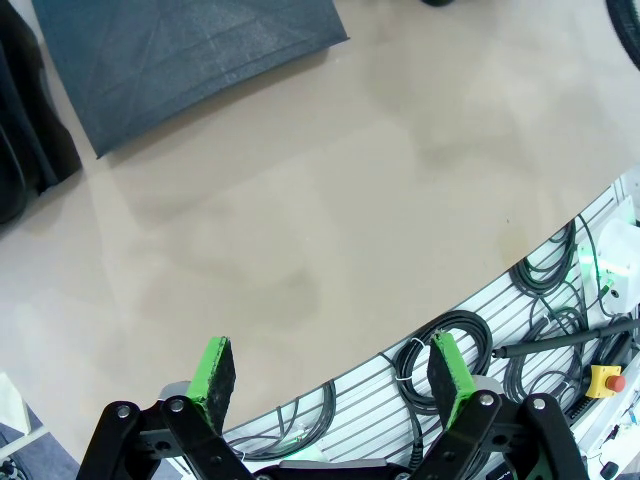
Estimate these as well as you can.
depth check: pixel (311, 123) vs pixel (464, 314), which is farther
Tell me briefly.
Pixel (464, 314) lies farther out.

Assess if pixel (602, 402) is at a larger distance from the camera than pixel (94, 278).
yes

Hey, which is nearer the camera, pixel (500, 248) or pixel (143, 303)? Tell me briefly.
Pixel (143, 303) is closest.

Pixel (414, 102) is less than 0.23m from camera, true?
no

So how far is pixel (311, 123) from pixel (143, 303)? Tell me briefly.
Around 0.227m, point to point.

